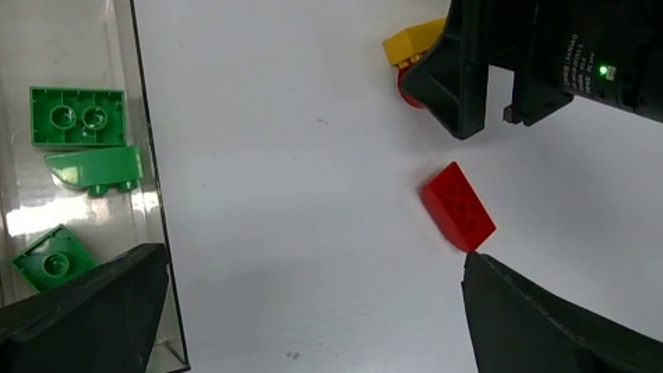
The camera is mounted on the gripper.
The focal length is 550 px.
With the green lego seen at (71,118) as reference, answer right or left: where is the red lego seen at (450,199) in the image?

right

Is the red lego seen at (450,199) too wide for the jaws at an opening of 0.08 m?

no

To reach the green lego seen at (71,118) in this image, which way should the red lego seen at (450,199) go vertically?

up

